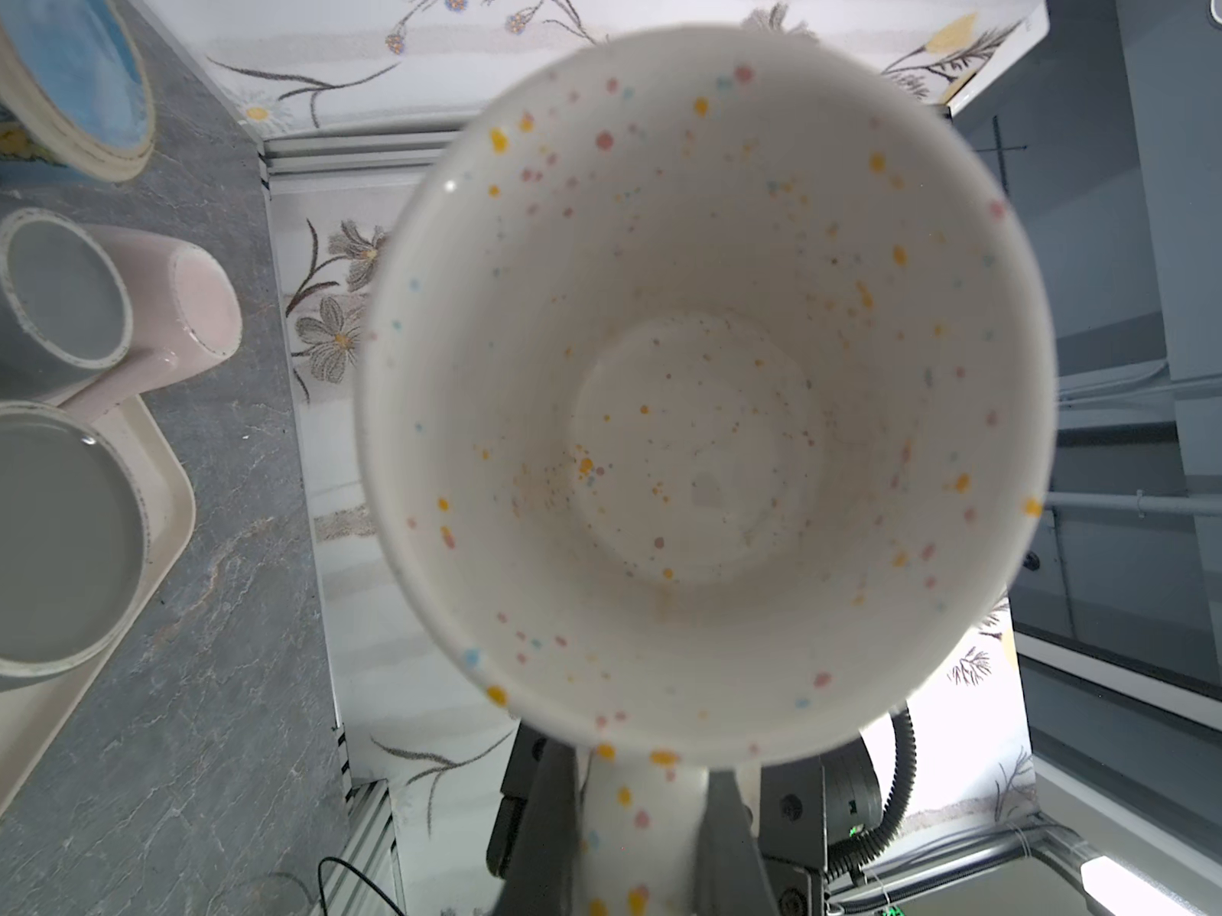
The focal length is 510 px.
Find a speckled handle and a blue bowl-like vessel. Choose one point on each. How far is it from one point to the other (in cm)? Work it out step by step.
Speckled handle: pixel (643, 808), depth ≈ 6.8 cm
Blue bowl-like vessel: pixel (78, 69), depth ≈ 18.8 cm
Difference across the image ≈ 27.0 cm
Depth difference = 18.8 - 6.8 = 12.0 cm
Straight-line distance = sqrt(difference across the image^2 + depth difference^2) = sqrt(27.0^2 + 12.0^2) = 29.5 cm
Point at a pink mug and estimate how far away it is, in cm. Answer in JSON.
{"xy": [199, 316], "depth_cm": 25.6}
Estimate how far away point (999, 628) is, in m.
0.801
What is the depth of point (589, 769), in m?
0.074
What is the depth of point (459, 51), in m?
0.554
